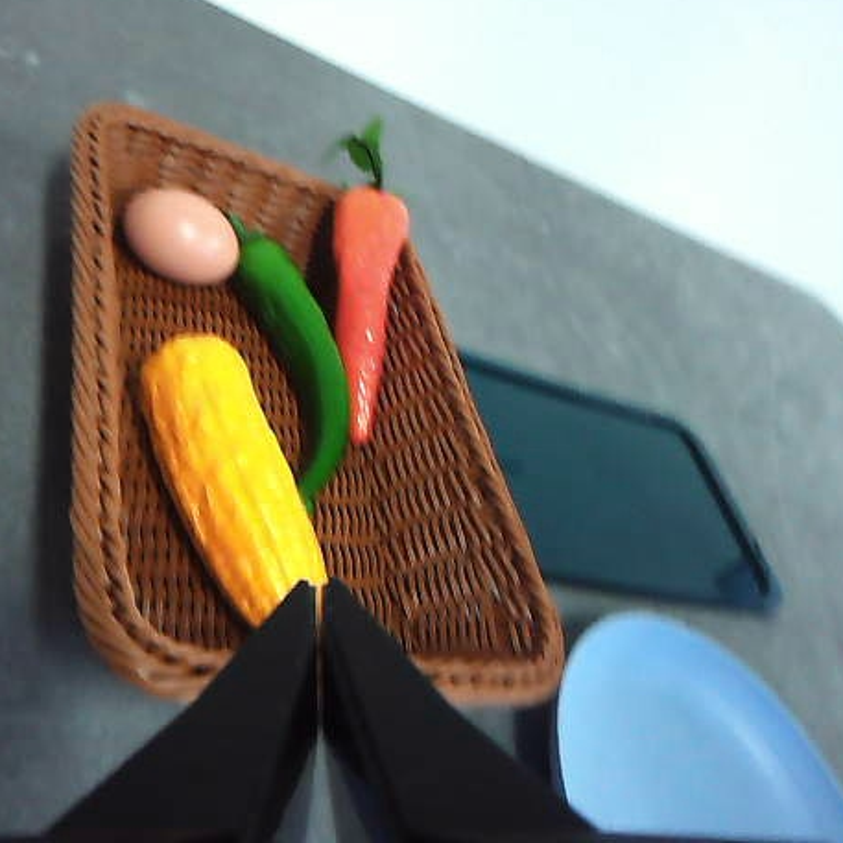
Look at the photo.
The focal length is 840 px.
- Which border of the image, right or left, is farther from the green pepper at (292,334)?
- Right
- To push the corn off the nearer of the photo's left and right edges, which side of it do I poke, left or right?
- Right
